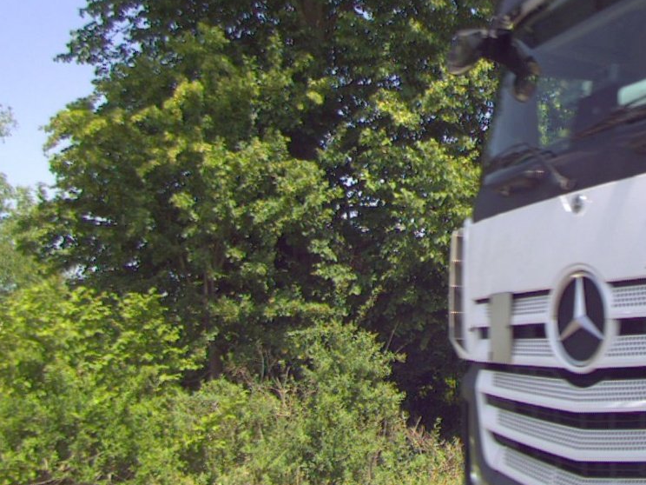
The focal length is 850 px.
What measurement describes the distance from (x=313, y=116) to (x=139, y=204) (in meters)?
3.31

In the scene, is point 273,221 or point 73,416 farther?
point 273,221

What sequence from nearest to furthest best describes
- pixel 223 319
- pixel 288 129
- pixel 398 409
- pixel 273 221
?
pixel 398 409
pixel 273 221
pixel 223 319
pixel 288 129

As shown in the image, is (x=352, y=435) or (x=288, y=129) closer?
(x=352, y=435)

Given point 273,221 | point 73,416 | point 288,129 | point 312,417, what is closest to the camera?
point 73,416

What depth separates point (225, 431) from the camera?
1081cm

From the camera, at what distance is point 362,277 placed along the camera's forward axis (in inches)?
500

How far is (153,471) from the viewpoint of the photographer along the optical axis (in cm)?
1027

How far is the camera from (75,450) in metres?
9.43

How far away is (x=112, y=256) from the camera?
543 inches

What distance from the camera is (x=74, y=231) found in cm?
1505

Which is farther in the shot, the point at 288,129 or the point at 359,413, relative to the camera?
the point at 288,129

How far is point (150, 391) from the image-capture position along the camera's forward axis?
10.4 metres

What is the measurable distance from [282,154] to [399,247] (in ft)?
8.08

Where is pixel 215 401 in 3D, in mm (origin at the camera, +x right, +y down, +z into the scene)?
(-1214, 1780, 10175)

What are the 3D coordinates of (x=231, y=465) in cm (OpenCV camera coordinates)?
(-104, 251, 1016)

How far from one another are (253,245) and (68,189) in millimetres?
2824

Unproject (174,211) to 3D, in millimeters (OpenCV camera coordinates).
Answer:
(-2169, -414, 13517)

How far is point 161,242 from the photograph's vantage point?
1251 centimetres

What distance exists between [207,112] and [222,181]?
5.16 ft

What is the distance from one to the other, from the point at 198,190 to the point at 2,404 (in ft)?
13.5

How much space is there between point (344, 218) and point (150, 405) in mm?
7220

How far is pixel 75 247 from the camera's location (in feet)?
50.1
